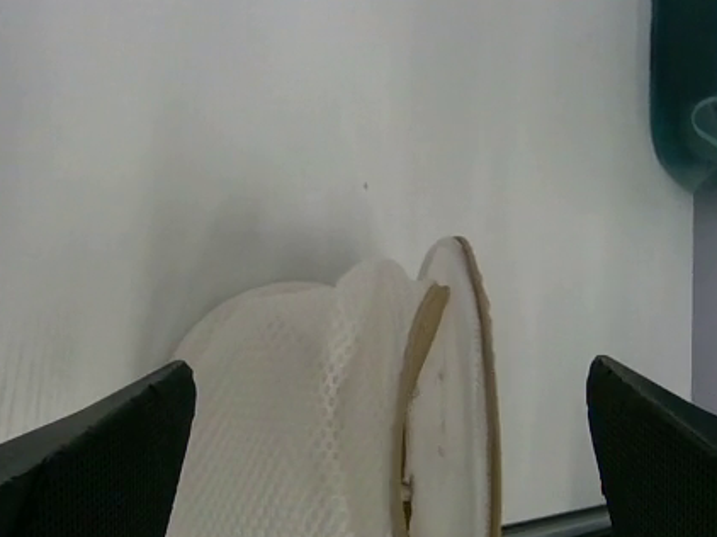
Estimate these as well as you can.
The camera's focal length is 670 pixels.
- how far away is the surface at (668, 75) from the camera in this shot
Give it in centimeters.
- 68.6 cm
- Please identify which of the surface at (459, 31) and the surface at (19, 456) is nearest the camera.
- the surface at (19, 456)
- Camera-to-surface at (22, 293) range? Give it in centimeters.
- 25.1 cm
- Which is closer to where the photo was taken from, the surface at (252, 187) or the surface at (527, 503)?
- the surface at (252, 187)
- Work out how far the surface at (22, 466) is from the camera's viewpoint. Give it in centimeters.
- 9.1 cm
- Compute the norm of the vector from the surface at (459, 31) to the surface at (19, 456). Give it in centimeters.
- 42.5 cm
